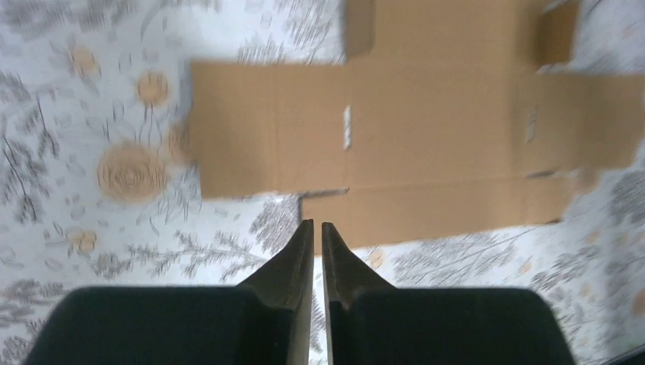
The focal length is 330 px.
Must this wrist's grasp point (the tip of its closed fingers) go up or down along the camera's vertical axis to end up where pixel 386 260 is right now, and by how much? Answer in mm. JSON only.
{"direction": "down", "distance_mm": 44}

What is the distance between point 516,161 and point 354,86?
0.558 ft

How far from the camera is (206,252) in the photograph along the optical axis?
229 millimetres

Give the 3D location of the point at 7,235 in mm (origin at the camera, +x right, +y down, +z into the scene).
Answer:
(-188, 29, 193)

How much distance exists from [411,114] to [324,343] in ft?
0.66

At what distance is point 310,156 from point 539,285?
0.931 feet

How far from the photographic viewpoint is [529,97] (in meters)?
0.28

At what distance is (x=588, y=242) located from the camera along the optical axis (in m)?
0.35

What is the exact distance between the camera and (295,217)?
0.799ft

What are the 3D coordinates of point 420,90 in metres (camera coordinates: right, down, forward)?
(0.074, -0.074, 0.253)

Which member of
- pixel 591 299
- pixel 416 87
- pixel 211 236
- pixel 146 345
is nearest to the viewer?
pixel 146 345

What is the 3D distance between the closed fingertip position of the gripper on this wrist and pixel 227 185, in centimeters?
10.1

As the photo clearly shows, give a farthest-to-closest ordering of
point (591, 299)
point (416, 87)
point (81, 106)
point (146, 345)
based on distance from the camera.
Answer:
point (591, 299) > point (416, 87) > point (81, 106) > point (146, 345)

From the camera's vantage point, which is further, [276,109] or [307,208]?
[307,208]

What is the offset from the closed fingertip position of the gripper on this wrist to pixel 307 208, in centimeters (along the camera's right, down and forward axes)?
(-1.0, -0.2, 9.6)

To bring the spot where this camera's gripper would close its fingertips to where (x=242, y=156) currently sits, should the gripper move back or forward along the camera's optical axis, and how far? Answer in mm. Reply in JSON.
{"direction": "forward", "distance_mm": 74}

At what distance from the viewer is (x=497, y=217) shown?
30.1 centimetres

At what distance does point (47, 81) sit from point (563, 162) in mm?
410

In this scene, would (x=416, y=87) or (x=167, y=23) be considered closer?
(x=167, y=23)

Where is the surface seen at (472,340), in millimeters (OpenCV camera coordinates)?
(14, 14, 30)

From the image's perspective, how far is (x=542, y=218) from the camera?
0.32 meters

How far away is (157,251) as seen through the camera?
219 millimetres

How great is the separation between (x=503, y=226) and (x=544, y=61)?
14.9 centimetres

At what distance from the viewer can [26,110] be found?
0.18 metres

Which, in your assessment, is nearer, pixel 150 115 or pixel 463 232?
pixel 150 115

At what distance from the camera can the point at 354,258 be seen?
9.9 centimetres

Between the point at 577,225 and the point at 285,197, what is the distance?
31.0 centimetres
